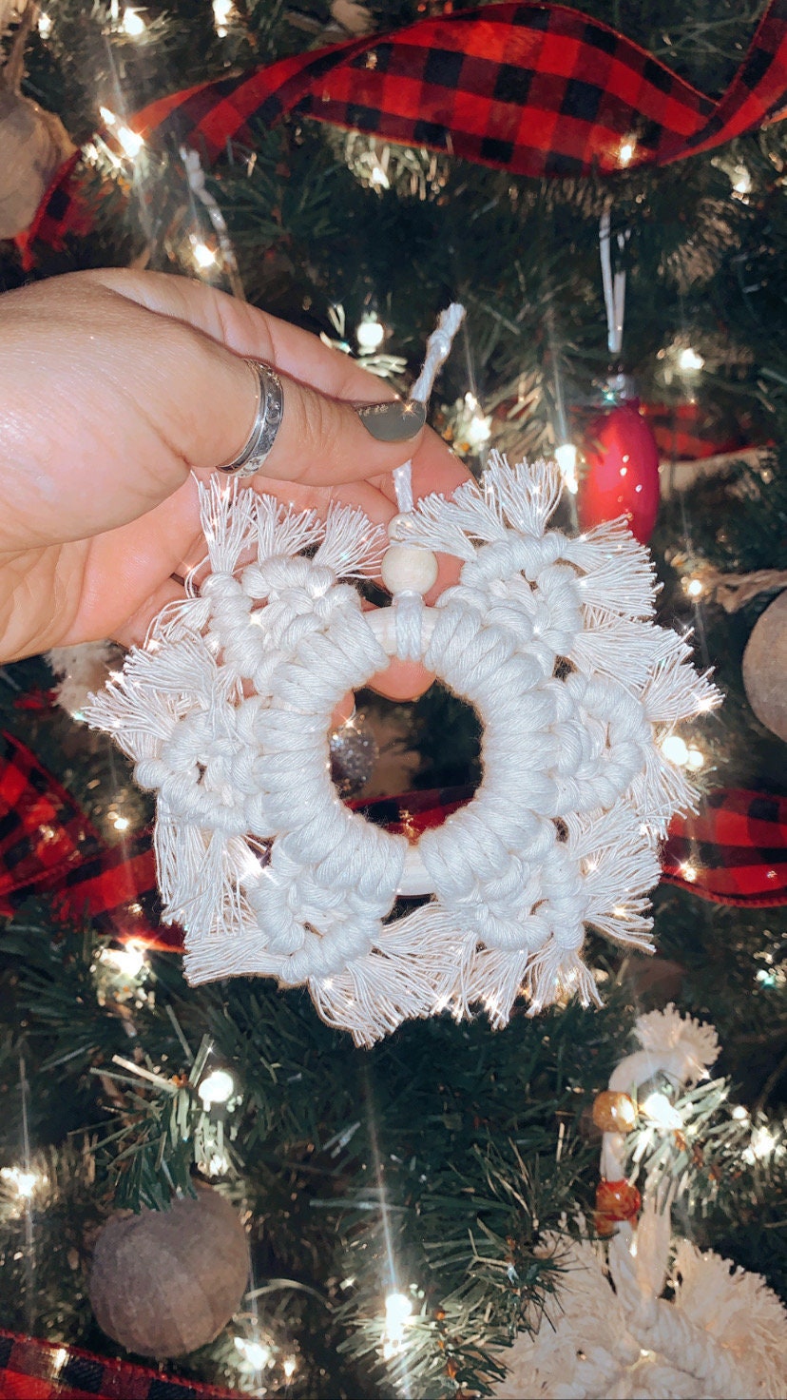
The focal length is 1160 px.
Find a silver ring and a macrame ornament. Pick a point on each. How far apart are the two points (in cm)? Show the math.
Silver ring: pixel (260, 421), depth ≈ 23.4 cm
Macrame ornament: pixel (497, 655), depth ≈ 22.4 cm
Difference across the image ≈ 6.7 cm
Depth difference = 23.4 − 22.4 = 1.0 cm
Straight-line distance = √(difference across the image² + depth difference²) = √(6.7² + 1.0²) = 6.8 cm
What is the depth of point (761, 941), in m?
0.283
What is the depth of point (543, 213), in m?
0.262
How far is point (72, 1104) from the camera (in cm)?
28.0
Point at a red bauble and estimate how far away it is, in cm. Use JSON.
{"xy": [621, 471], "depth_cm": 26.9}
